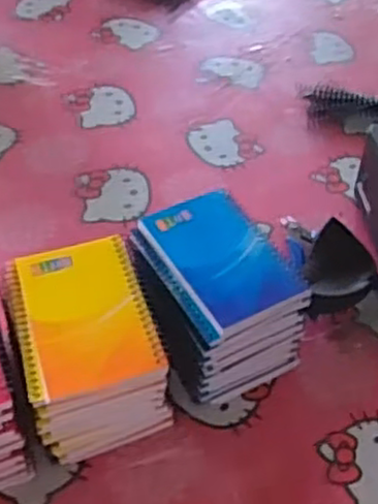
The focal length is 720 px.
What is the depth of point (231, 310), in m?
0.552
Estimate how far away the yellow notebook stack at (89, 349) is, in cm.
55.2
